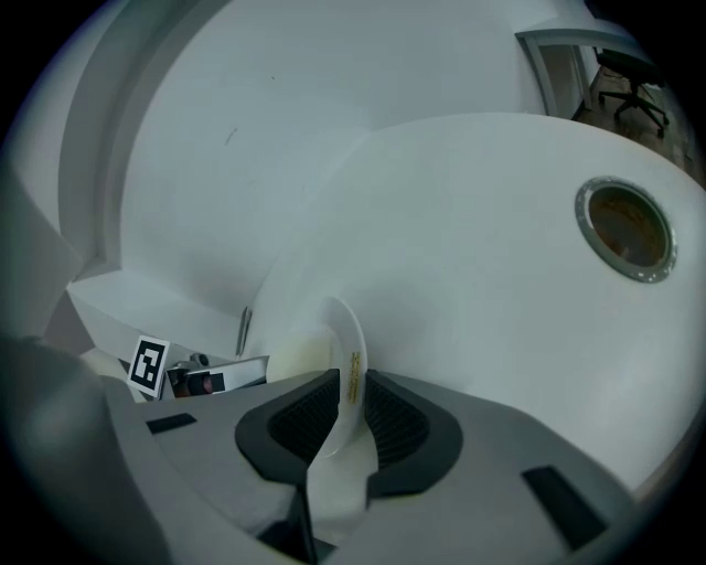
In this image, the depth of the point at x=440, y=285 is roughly 4 in.
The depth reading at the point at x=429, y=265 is 5 in.
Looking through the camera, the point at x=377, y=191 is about 9 in away.
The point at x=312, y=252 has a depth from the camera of 12 in.
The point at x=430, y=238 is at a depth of 5 in.
